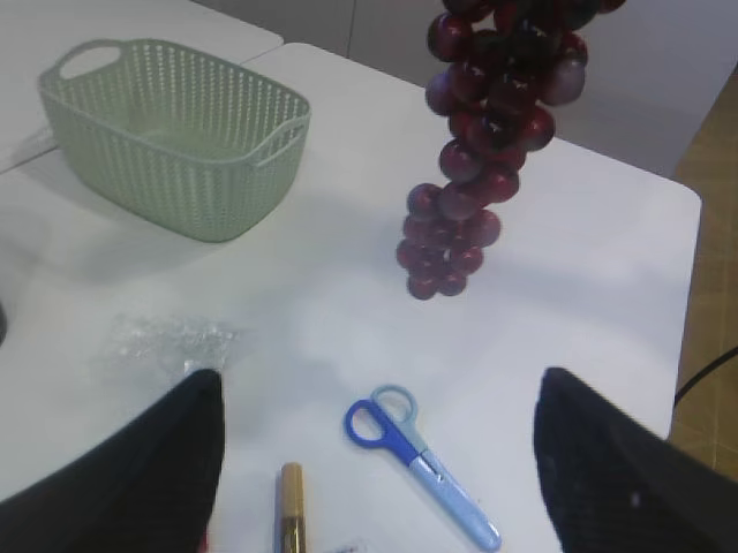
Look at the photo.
distance camera point (155, 438)
Roughly is fine. 3 in
distance camera point (474, 444)
Roughly is fine. 15 in
distance camera point (268, 206)
Roughly is fine. 20 in
distance camera point (486, 52)
Roughly is fine. 9 in
distance camera point (175, 350)
Roughly is fine. 16 in
distance camera point (559, 22)
Roughly is fine. 9 in
Find the real distance, not the image one, between point (268, 206) and point (474, 444). Roughly is fine. 11 in
